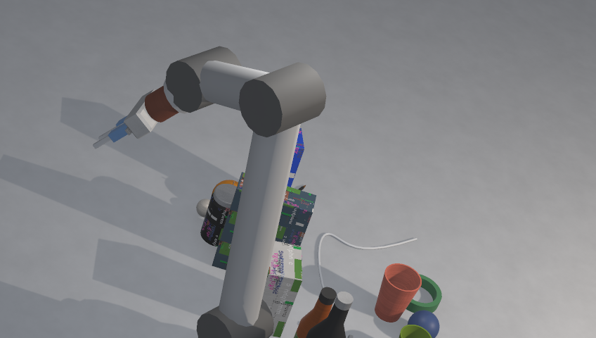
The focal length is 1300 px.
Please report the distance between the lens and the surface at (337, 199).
around 3.0 meters
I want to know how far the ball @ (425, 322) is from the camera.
around 2.7 meters
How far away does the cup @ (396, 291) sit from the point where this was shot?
around 2.7 meters
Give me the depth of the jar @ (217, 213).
around 2.7 meters
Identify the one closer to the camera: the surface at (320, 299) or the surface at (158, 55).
the surface at (320, 299)
